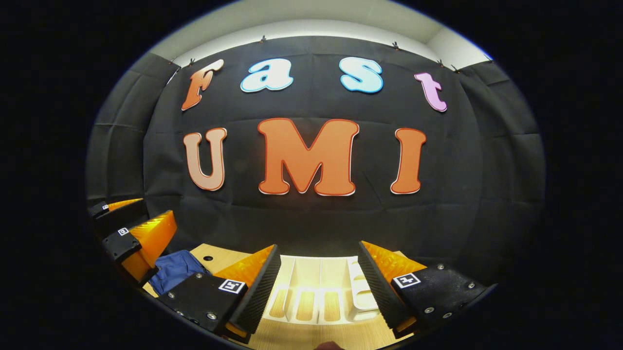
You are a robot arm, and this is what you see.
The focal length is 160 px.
* **the surface at (x=361, y=246) camera depth (cm):** 13.5
* **3D distance between the white bookshelf near (x=316, y=287) and the light wooden table near (x=219, y=253) (cm):** 53.6
* **spatial distance the surface at (x=265, y=88) to the surface at (x=361, y=246) (cm):** 65.6
* **distance from camera to the surface at (x=292, y=166) (cm):** 53.7
* **closer to camera (the light wooden table near (x=219, y=253) vs the white bookshelf near (x=316, y=287)):** white bookshelf
* **the surface at (x=299, y=99) depth estimate (cm):** 50.6
